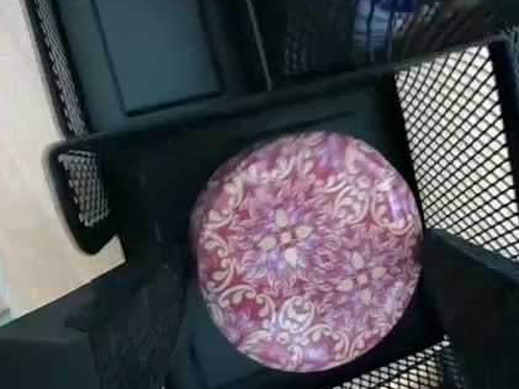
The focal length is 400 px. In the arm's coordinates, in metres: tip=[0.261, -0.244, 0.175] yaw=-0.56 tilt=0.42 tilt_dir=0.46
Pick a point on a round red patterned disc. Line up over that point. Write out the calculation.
Round red patterned disc: pixel (303, 249)
Spot straight below the gripper: (308, 245)
Error right in the picture ≈ -0.006 m
Error up in the picture ≈ 0.001 m
Picture right, in the arm's axes = (cos(yaw), sin(yaw)) = (cos(-0.56), sin(-0.56)) = (0.847, -0.531)
Picture up, in the arm's axes = (-sin(yaw), cos(yaw)) = (0.531, 0.847)
Move = error right × picture right + error up × picture up = -0.006 × (0.847, -0.531) + 0.001 × (0.531, 0.847) = (-0.005, 0.004) m
New position = tip + move = (0.261, -0.244) + (-0.005, 0.004) = (0.256, -0.240) m
Distance to move = √((-0.005)² + 0.004²) = 0.006 m
Lined up before moving (within 0.02 m)? 0.006 < 0.02, so yes
